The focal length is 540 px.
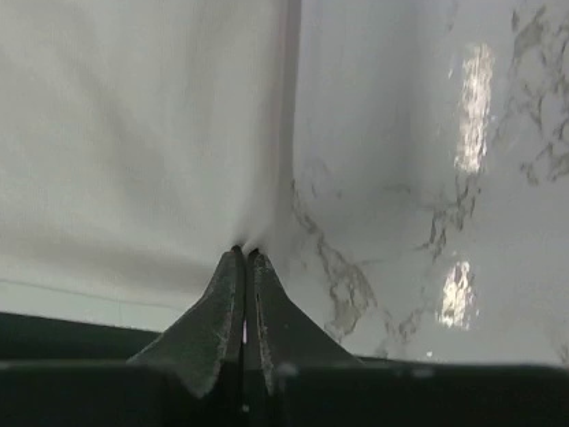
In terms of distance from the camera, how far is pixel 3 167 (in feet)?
0.52

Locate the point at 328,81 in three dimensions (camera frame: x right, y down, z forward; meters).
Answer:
(0.011, -0.034, 0.138)

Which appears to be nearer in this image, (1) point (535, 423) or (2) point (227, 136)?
(1) point (535, 423)

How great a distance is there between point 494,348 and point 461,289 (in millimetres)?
20

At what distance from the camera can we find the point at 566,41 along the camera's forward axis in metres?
0.13

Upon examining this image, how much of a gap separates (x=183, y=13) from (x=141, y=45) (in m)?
0.01

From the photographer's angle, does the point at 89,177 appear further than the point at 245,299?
Yes

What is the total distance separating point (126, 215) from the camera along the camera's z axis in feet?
0.51

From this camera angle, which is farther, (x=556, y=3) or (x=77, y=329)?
(x=77, y=329)

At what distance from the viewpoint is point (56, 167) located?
15.5 cm

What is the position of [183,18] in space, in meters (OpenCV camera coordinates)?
(-0.026, -0.050, 0.135)

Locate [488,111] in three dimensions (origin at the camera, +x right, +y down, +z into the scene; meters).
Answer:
(0.050, -0.025, 0.134)

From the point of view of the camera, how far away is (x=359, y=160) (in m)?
0.14

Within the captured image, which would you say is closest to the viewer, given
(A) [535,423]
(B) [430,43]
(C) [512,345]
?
(A) [535,423]

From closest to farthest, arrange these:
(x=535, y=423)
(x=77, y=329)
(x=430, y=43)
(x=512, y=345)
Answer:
1. (x=535, y=423)
2. (x=430, y=43)
3. (x=512, y=345)
4. (x=77, y=329)

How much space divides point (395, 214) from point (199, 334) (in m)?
0.07

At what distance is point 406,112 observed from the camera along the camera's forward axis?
5.40 inches

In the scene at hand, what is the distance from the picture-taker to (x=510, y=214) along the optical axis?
14.1 cm

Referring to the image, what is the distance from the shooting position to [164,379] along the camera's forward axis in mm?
36

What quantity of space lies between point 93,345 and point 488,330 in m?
0.13

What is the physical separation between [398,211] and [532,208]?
0.03 m

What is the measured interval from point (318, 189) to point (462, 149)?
39 millimetres

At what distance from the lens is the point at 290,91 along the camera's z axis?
14.0 cm
